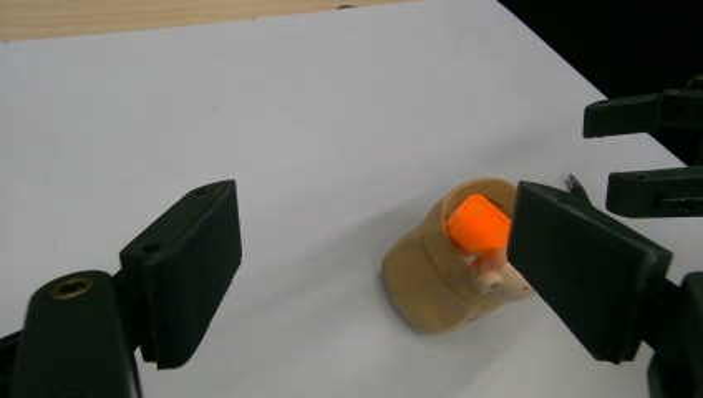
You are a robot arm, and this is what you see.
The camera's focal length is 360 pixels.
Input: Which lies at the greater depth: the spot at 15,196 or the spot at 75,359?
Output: the spot at 15,196
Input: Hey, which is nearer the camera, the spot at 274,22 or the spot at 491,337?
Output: the spot at 491,337
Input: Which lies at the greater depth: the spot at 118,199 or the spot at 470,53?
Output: the spot at 470,53
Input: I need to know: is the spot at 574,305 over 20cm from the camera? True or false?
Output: false
